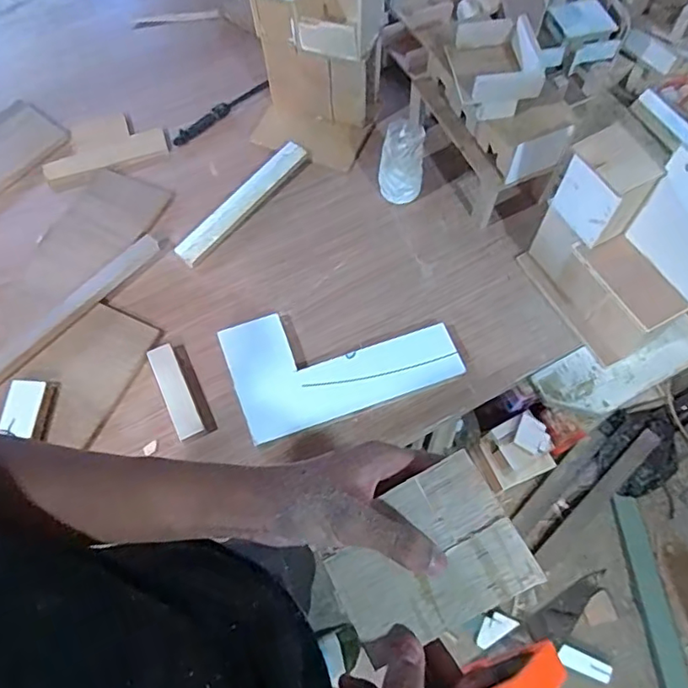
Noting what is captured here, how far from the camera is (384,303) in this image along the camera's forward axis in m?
0.792

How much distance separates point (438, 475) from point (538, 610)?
1.145 metres

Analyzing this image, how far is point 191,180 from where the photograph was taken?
89.6 centimetres

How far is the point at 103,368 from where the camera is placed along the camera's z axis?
29.46 inches

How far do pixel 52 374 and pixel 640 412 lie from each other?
4.319ft

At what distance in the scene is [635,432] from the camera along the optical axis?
137.4 centimetres

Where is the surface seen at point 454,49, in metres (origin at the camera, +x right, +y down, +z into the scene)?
(0.146, -0.388, 0.739)

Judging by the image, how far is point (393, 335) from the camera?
765 millimetres

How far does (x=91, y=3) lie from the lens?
1.079 m

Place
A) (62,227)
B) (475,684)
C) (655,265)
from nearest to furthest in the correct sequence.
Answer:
(475,684)
(655,265)
(62,227)

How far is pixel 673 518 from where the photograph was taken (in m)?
1.355

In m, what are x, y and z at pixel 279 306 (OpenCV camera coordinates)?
(-0.091, -0.053, 0.792)

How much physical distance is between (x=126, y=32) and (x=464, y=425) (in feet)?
3.650

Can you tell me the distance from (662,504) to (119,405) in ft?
4.130

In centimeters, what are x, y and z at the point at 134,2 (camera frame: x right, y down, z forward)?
(-39.7, -64.7, 106.3)

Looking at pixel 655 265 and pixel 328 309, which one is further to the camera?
pixel 328 309

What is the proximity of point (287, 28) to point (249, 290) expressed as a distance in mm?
389

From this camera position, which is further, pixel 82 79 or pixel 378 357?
pixel 82 79

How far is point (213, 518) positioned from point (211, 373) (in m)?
0.435

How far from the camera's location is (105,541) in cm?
33.7

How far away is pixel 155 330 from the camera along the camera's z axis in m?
0.779

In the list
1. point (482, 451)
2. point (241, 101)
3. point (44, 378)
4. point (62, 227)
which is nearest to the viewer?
point (44, 378)

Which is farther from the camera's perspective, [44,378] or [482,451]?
[482,451]
